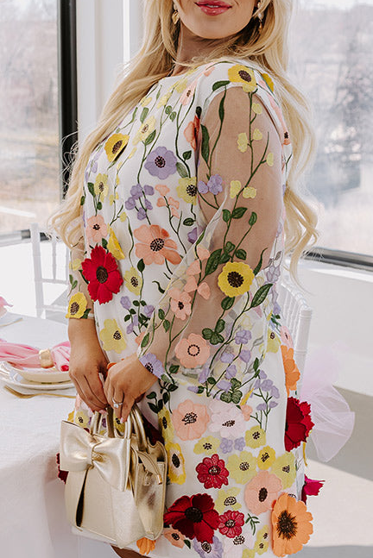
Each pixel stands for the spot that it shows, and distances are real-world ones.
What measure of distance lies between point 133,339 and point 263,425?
24 cm

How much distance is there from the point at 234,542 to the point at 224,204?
1.61ft

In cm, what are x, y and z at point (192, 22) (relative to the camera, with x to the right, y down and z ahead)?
(1, -41, 124)

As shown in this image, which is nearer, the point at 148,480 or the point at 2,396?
the point at 148,480

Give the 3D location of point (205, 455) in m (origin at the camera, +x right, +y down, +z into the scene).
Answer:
(0.03, 0.26, 1.15)

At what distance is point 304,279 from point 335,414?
90.7 inches

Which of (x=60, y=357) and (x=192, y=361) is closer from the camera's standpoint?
(x=192, y=361)

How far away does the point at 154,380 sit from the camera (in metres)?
1.16

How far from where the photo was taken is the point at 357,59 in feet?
12.0

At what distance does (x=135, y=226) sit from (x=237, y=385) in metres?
0.28

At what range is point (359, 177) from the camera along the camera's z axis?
3748 mm

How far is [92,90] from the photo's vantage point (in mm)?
4208

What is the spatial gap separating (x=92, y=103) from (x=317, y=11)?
1.28 metres

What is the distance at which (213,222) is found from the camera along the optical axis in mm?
1112

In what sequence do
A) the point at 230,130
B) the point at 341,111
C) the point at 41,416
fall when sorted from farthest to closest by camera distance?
the point at 341,111 → the point at 41,416 → the point at 230,130

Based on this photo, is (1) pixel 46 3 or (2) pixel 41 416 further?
(1) pixel 46 3

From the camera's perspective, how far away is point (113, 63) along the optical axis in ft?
13.6

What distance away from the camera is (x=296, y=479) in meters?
1.26

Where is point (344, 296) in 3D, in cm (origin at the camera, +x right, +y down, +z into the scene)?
(74, 8, 367)

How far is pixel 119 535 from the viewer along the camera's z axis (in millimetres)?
1158

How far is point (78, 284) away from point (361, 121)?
2656 mm

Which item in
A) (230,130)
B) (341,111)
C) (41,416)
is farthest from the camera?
(341,111)

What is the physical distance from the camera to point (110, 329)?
4.11 feet
